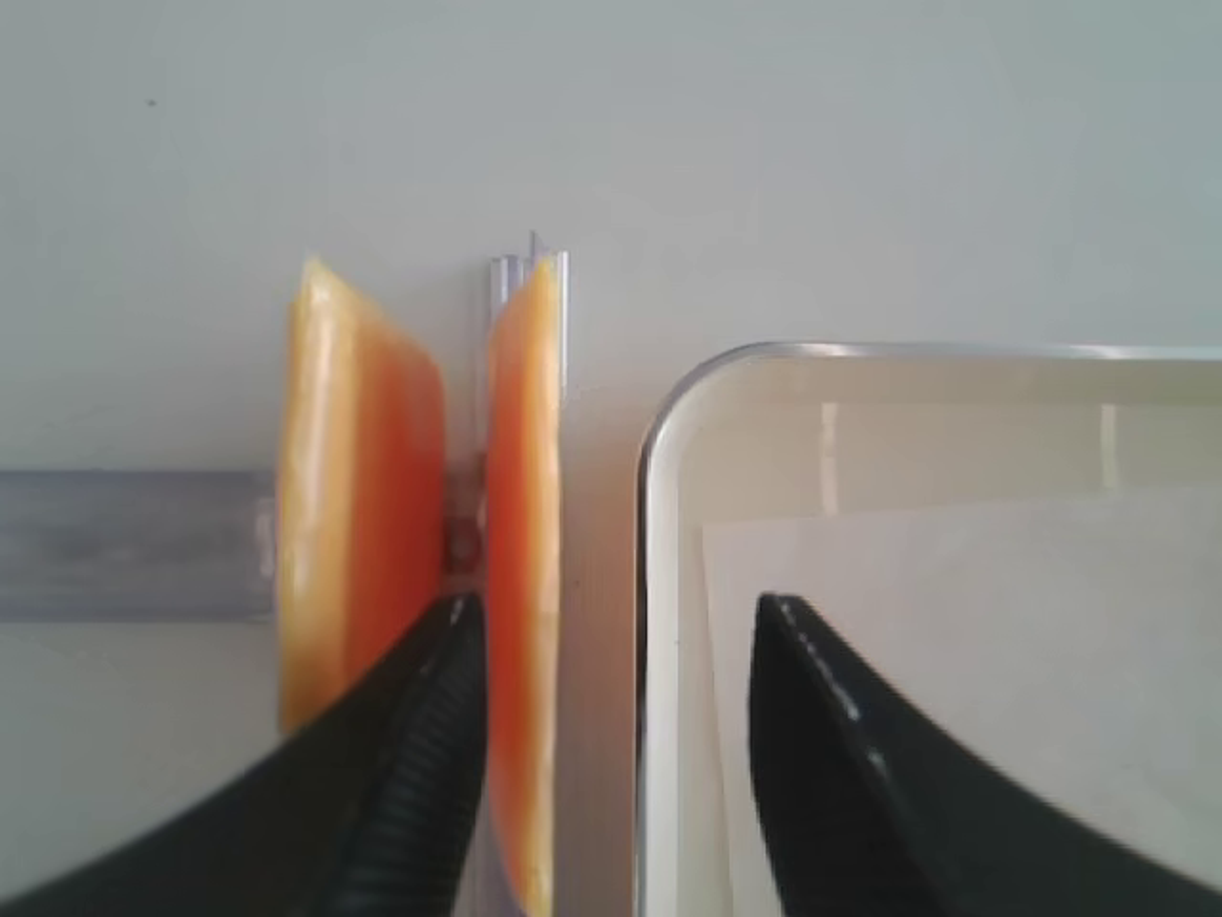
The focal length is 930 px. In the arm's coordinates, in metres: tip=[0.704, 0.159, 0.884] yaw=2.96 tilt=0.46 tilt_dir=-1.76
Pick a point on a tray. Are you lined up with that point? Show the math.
Tray: at (778, 430)
Where the gripper would land: (612, 570)
Offset right in the picture ≈ 0.039 m
Offset up in the picture ≈ 0.033 m
Picture right, in the arm's axes = (cos(yaw), sin(yaw)) = (cos(2.96), sin(2.96)) = (-0.984, 0.181)
Picture up, in the arm's axes = (-sin(yaw), cos(yaw)) = (-0.181, -0.984)
Move = offset right × picture right + offset up × picture up = 0.039 × (-0.984, 0.181) + 0.033 × (-0.181, -0.984) = (-0.044, -0.025) m
Target = tip + move = (0.704, 0.159) + (-0.044, -0.025) = (0.660, 0.134) m
Length of the move = √((-0.044)² + (-0.025)²) = 0.051 m
Lined up (within 0.02 m)? 0.051 ≥ 0.02, so no
